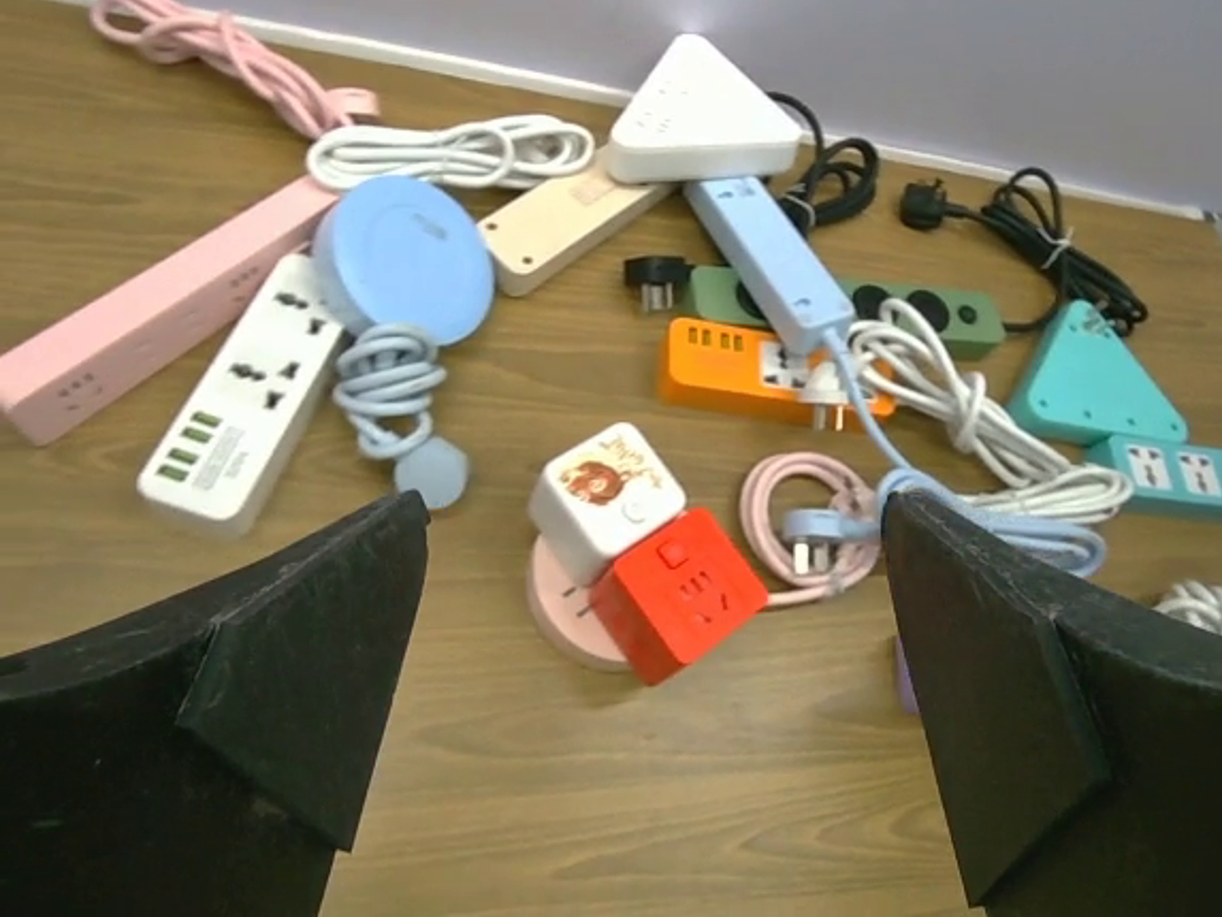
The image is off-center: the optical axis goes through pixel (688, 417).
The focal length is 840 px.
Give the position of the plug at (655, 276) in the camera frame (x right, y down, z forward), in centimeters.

(-2.1, -9.2, 54.6)

